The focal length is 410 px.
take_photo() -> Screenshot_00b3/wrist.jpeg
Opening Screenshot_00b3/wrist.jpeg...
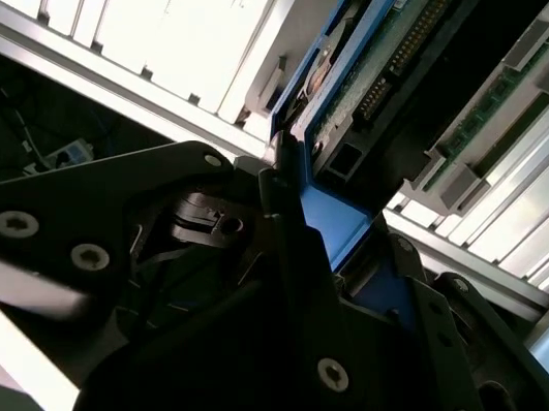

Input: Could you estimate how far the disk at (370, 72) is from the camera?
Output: 0.126 meters
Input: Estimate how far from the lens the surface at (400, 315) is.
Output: 0.097 meters
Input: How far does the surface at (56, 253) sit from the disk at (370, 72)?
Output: 0.101 meters
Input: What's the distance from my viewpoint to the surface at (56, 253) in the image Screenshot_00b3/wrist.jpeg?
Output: 0.067 meters
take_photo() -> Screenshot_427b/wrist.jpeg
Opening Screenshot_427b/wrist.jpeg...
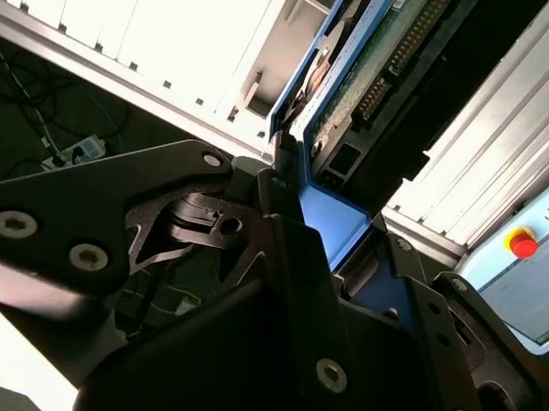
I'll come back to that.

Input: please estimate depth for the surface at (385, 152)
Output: 0.126 meters
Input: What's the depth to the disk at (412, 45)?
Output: 0.113 meters
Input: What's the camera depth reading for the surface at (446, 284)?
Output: 0.120 meters
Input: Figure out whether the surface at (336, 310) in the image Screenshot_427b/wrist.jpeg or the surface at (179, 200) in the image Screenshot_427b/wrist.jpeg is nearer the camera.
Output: the surface at (336, 310) in the image Screenshot_427b/wrist.jpeg
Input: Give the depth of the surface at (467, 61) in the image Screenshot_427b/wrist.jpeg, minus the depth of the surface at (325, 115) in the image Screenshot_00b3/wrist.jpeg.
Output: -0.042 meters
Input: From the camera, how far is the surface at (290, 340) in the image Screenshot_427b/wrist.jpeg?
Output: 0.069 meters
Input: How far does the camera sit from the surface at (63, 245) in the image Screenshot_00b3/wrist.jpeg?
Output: 0.068 meters
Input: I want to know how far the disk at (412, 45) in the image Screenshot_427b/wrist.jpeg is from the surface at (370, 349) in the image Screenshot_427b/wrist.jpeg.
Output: 0.083 meters
